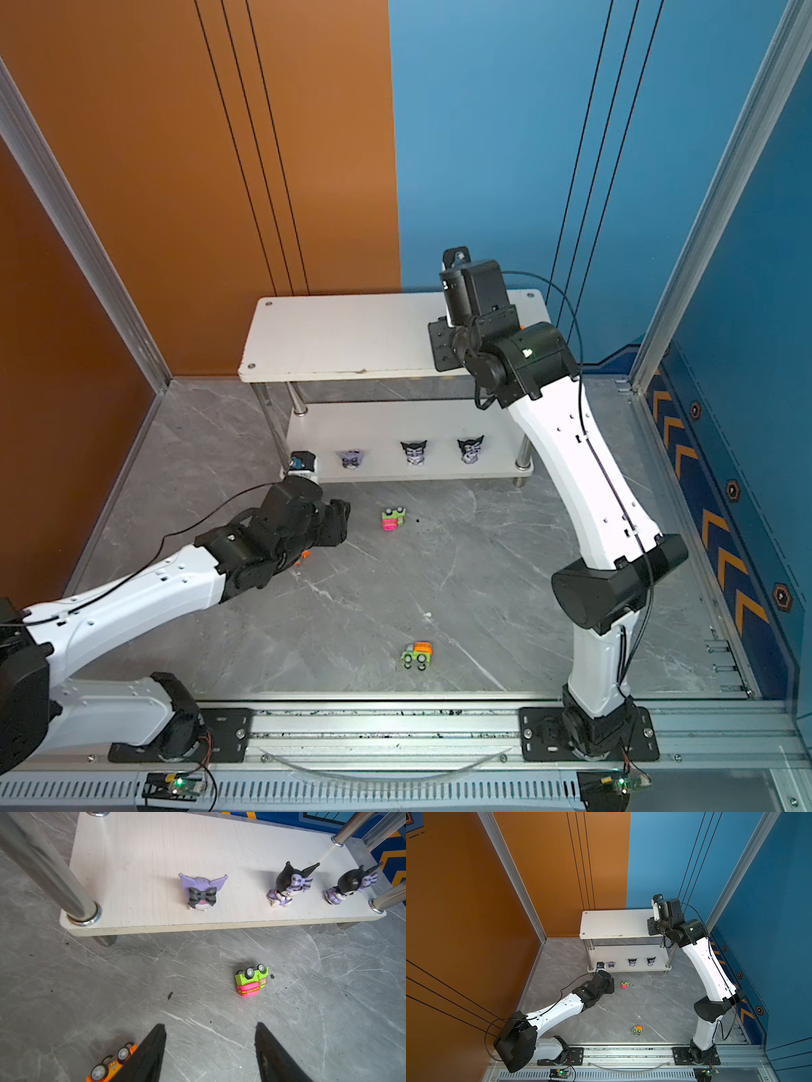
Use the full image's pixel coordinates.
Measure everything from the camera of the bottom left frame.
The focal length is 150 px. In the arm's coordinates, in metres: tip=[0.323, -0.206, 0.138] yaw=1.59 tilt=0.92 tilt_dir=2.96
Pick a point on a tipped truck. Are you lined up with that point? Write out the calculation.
Tipped truck: pixel (251, 981)
Spot straight below the gripper: (185, 1025)
Error right in the picture ≈ 0.088 m
Error up in the picture ≈ 0.052 m
Picture right, in the arm's axes = (cos(yaw), sin(yaw)) = (cos(1.59), sin(1.59)) = (-0.019, 1.000)
Picture up, in the arm's axes = (-sin(yaw), cos(yaw)) = (-1.000, -0.019)
Move = error right × picture right + error up × picture up = 0.088 × (-0.019, 1.000) + 0.052 × (-1.000, -0.019) = (-0.054, 0.087) m
Target = tip + move = (0.323, -0.206) + (-0.054, 0.087) = (0.269, -0.119) m
Distance to move = √((-0.054)² + 0.087²) = 0.102 m
Lined up (within 0.02 m)? 0.102 ≥ 0.02, so no
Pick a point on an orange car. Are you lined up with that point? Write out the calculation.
Orange car: pixel (109, 1067)
Spot straight below the gripper: (185, 1025)
Error right in the picture ≈ -0.076 m
Error up in the picture ≈ -0.033 m
Picture right, in the arm's axes = (cos(yaw), sin(yaw)) = (cos(1.59), sin(1.59)) = (-0.019, 1.000)
Picture up, in the arm's axes = (-sin(yaw), cos(yaw)) = (-1.000, -0.019)
Move = error right × picture right + error up × picture up = -0.076 × (-0.019, 1.000) + (-0.033) × (-1.000, -0.019) = (0.034, -0.075) m
Target = tip + move = (0.323, -0.206) + (0.034, -0.075) = (0.357, -0.281) m
Distance to move = √(0.034² + (-0.075)²) = 0.082 m
Lined up (within 0.02 m)? 0.082 ≥ 0.02, so no
